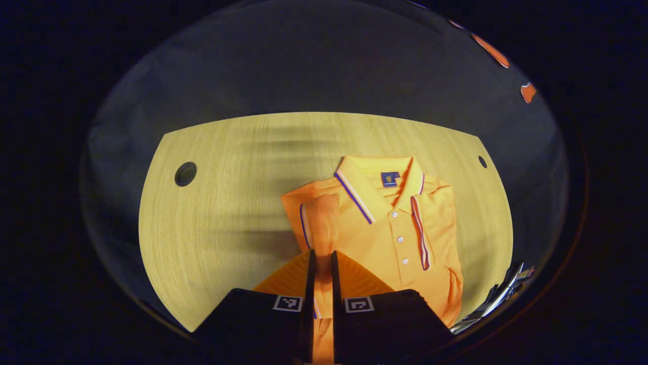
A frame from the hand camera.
[request] For the orange shirt at pixel column 389, row 238 and the point at column 379, row 115, whose distance to the camera is larger?
[reply] the point at column 379, row 115
[request] For the counter at pixel column 222, row 202 and the point at column 251, row 270, whose distance to the camera is larger?
[reply] the counter at pixel column 222, row 202
[request] Any idea how far the counter at pixel column 222, row 202 is from the collar at pixel column 377, row 185?
[reply] ~26.4 cm
[request] i need the depth for the point at column 291, row 183
[reply] ~25.8 cm
[request] Quick one: depth of the collar at pixel column 377, row 185?
[reply] ~26.5 cm
